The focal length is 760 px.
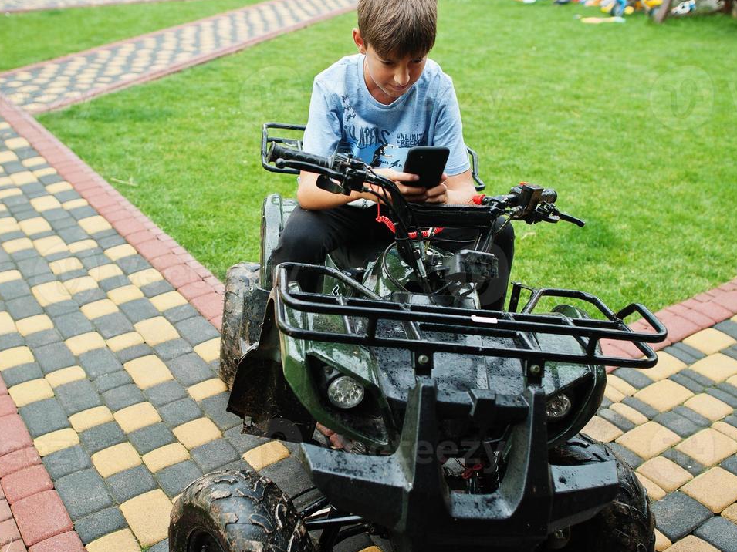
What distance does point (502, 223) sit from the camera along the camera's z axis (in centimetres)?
255

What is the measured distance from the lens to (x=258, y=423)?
300cm

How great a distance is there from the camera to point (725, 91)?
9066 mm

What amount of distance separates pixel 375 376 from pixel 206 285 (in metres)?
2.91

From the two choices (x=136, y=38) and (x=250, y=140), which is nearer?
(x=250, y=140)

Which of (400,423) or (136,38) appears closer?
(400,423)

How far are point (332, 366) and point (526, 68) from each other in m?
8.90

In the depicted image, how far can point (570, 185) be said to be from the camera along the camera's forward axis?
644 cm

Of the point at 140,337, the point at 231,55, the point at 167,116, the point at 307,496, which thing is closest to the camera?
the point at 307,496

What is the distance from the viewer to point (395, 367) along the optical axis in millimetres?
2114

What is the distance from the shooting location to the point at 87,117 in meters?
7.94

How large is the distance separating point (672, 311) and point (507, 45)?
769 cm

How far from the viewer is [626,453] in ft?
11.6

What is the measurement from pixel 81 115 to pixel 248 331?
18.5 feet

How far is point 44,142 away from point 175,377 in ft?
13.9

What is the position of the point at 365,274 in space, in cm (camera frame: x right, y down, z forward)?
(-1, 0, 266)

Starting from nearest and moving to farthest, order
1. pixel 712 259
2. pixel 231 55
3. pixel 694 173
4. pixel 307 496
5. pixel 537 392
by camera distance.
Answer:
1. pixel 537 392
2. pixel 307 496
3. pixel 712 259
4. pixel 694 173
5. pixel 231 55

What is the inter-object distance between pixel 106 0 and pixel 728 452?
581 inches

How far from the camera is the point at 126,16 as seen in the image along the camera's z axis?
13.3 meters

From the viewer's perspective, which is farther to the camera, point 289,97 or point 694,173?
point 289,97

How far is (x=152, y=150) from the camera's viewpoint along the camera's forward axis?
7032 millimetres

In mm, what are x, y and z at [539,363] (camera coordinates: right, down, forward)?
(469, 242, 2104)

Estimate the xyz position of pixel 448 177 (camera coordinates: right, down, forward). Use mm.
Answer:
(312, -384, 3000)
